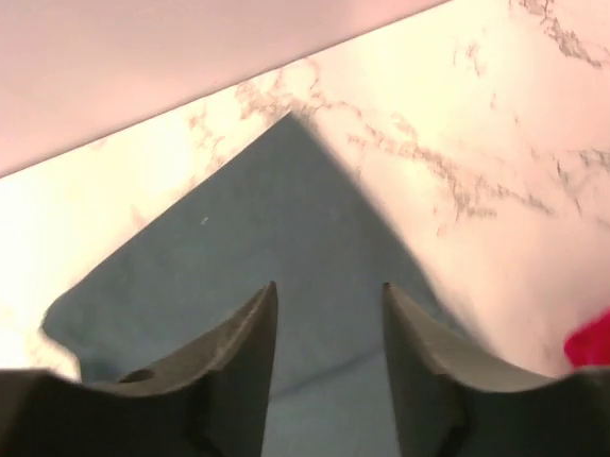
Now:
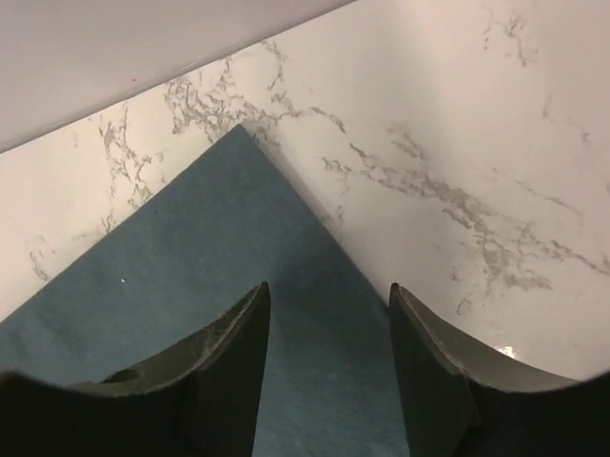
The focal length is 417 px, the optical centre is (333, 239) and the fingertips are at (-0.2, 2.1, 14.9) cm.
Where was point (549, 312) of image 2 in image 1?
[496, 231]
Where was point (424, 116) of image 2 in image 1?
[415, 106]
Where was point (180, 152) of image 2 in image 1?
[246, 132]
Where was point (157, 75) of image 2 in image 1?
[230, 80]
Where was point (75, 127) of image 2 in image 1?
[167, 115]
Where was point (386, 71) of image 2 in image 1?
[389, 78]
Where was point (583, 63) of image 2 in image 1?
[515, 74]
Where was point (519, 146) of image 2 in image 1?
[475, 125]
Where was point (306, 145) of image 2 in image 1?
[336, 125]
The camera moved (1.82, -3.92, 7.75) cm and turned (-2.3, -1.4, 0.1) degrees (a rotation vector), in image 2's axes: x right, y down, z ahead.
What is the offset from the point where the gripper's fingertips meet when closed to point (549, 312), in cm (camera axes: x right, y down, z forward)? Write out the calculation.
Match in image 1: (496, 231)
Lens distortion: small
Corrected for the turn = (496, 231) rotated by (2.3, 1.4, -0.1) degrees = (508, 214)
Parallax in y = 214 − 312 = -98 px
Pixels from centre = 214 − 239 = -25 px
Depth = (focal length × move down − pixels from centre × move ahead) ÷ parallax = (417 × (-3.92) − (-25) × 7.75) ÷ (-98) = (-1634.64 − (-193.75)) ÷ (-98) = -1440.89 ÷ (-98) = 14.7 cm
Right of the camera = (x − centre x) × depth ÷ focal length = (549 − 333) × 14.7 ÷ 417 = 7.6 cm
Down from the camera = (y − centre y) × depth ÷ focal length = (312 − 239) × 14.7 ÷ 417 = 2.6 cm
Offset = (right, down, depth) − fingertips = (7.6, 2.6, 14.7) − (-0.2, 2.1, 14.9) = (7.8, 0.5, -0.2) cm
Between the fingers? no
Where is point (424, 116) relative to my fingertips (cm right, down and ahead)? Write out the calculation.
Match in image 1: (415, 106)
Lens distortion: small
Corrected for the turn = (415, 106) rotated by (2.3, 1.4, -0.1) degrees = (427, 86)
Parallax in y = 86 − 116 = -30 px
Pixels from centre = 86 − 239 = -153 px
Depth = (focal length × move down − pixels from centre × move ahead) ÷ parallax = (417 × (-3.92) − (-153) × 7.75) ÷ (-30) = (-1634.64 − (-1185.75)) ÷ (-30) = -448.89 ÷ (-30) = 15.0 cm
Right of the camera = (x − centre x) × depth ÷ focal length = (424 − 333) × 15.0 ÷ 417 = 3.3 cm
Down from the camera = (y − centre y) × depth ÷ focal length = (116 − 239) × 15.0 ÷ 417 = -4.4 cm
Offset = (right, down, depth) − fingertips = (3.3, -4.4, 15.0) − (-0.2, 2.1, 14.9) = (3.5, -6.5, 0.1) cm
Between the fingers? no
